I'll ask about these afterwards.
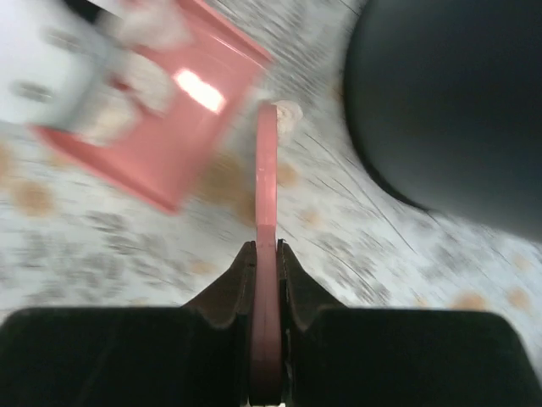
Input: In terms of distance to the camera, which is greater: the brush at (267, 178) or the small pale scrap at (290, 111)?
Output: The small pale scrap.
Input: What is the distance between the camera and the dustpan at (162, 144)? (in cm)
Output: Roughly 25.8 centimeters.
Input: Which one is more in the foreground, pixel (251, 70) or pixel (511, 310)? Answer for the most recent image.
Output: Pixel (251, 70).
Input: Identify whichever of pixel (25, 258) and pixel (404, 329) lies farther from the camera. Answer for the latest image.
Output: Pixel (25, 258).
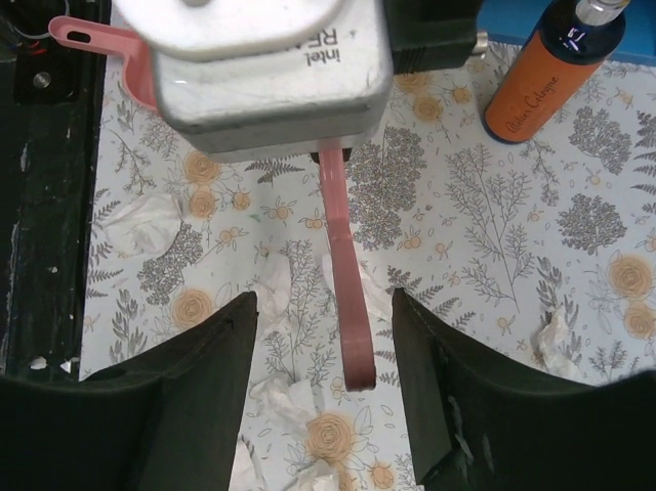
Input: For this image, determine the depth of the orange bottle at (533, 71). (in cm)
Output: Roughly 30.6 centimeters.
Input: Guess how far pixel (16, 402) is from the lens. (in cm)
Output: Roughly 4.0 centimeters.
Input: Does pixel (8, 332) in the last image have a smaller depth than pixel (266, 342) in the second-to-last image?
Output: No.
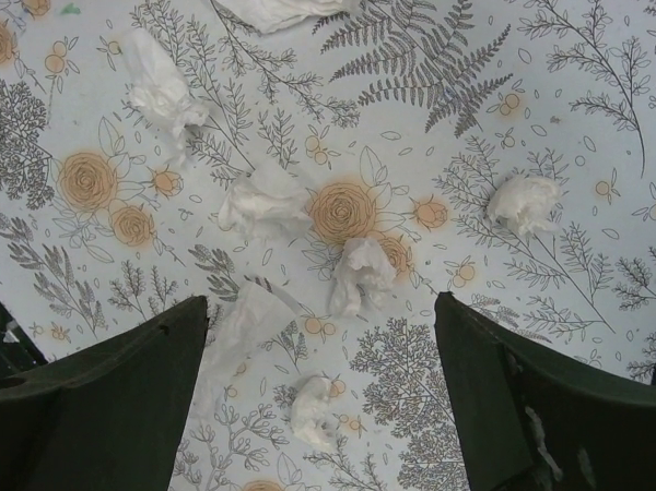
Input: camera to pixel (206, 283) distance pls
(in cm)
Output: Roughly 28.9 centimeters.
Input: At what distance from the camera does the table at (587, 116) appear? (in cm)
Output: Roughly 26.1 centimeters.
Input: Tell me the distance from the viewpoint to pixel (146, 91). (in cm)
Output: Roughly 26.2 centimeters.
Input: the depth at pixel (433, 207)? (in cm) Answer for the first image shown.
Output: Roughly 26.6 centimeters.
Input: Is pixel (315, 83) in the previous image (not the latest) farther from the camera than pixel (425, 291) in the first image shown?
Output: No.
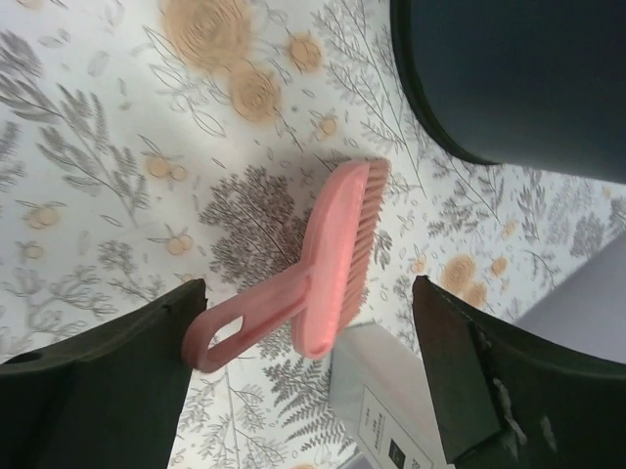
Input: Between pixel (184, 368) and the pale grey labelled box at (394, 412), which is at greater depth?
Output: The pale grey labelled box at (394, 412).
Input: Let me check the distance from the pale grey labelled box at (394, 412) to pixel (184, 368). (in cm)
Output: Roughly 16.2 centimeters.
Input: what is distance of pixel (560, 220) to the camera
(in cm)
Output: Roughly 39.5 centimeters.
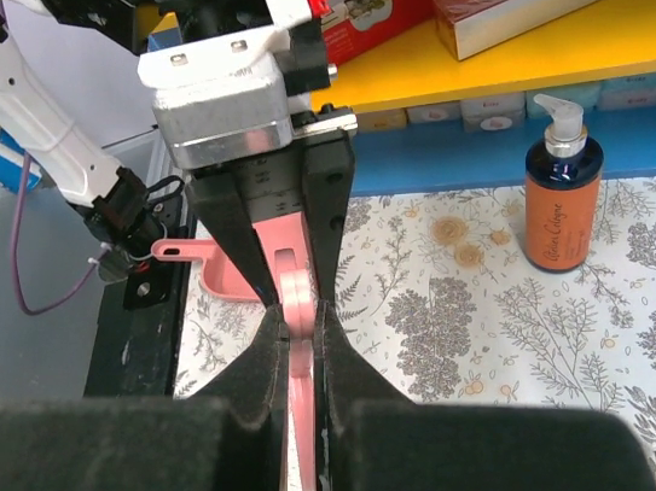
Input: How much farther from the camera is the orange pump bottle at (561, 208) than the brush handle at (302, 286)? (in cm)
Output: Roughly 24.7 centimeters.
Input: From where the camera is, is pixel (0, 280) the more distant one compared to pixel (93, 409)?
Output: Yes.
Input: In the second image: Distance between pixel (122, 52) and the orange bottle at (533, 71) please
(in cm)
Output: Roughly 38.9 centimeters.
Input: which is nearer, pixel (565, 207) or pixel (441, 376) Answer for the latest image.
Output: Pixel (565, 207).
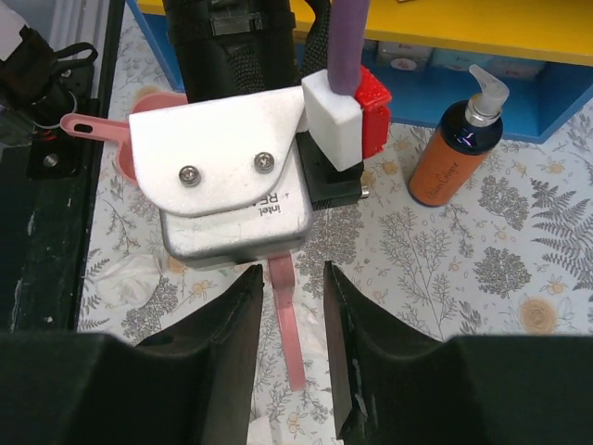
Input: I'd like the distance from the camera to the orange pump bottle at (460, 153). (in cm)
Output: Roughly 33.2 centimeters.
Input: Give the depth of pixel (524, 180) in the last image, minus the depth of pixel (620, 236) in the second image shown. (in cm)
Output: 7.6 centimeters.
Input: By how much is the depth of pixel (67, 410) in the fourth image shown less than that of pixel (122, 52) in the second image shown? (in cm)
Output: 34.4 centimeters.
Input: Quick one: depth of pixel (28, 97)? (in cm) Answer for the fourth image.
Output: Roughly 17.5 centimeters.
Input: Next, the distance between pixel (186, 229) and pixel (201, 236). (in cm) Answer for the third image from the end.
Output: Roughly 1.1 centimeters.
